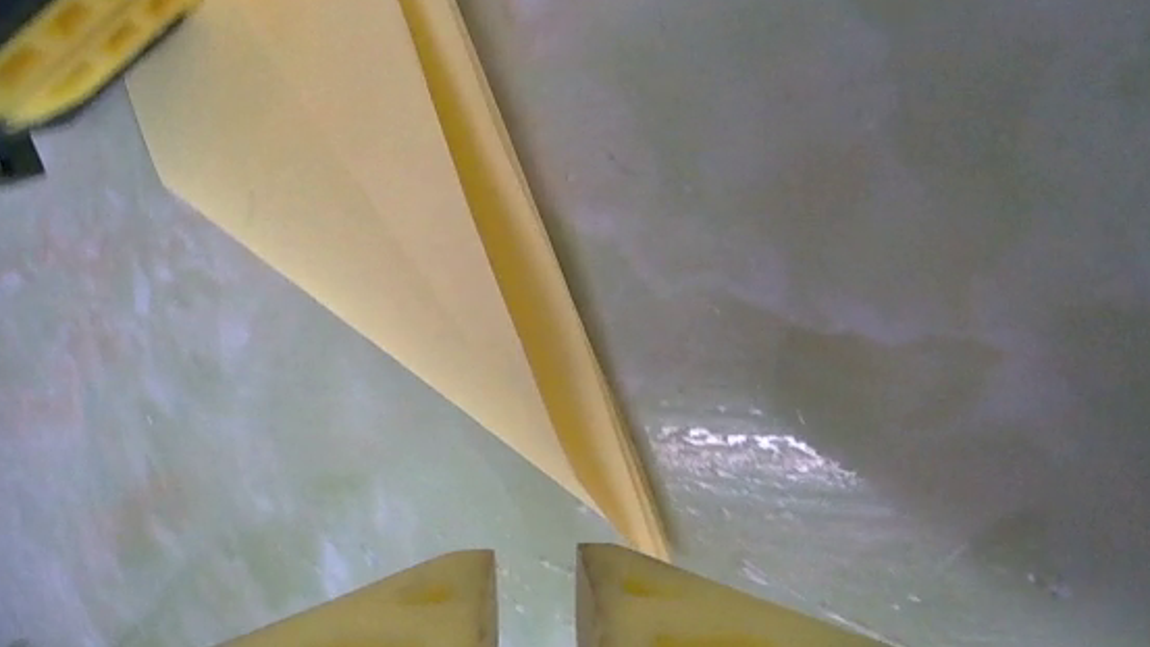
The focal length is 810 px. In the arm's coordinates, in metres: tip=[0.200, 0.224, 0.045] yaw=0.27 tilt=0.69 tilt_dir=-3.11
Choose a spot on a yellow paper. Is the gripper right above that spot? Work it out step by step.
Yellow paper: at (319, 111)
Going straight down, the gripper lands at: (681, 463)
Error right in the picture ≈ -0.071 m
Error up in the picture ≈ 0.049 m
Picture right, in the arm's axes = (cos(yaw), sin(yaw)) = (cos(0.27), sin(0.27)) = (0.964, 0.267)
Picture up, in the arm's axes = (-sin(yaw), cos(yaw)) = (-0.267, 0.964)
Move = error right × picture right + error up × picture up = -0.071 × (0.964, 0.267) + 0.049 × (-0.267, 0.964) = (-0.082, 0.028) m
New position = tip + move = (0.200, 0.224) + (-0.082, 0.028) = (0.118, 0.252) m
Length of the move = √((-0.082)² + 0.028²) = 0.087 m
Lined up (within 0.02 m)? 0.087 ≥ 0.02, so no
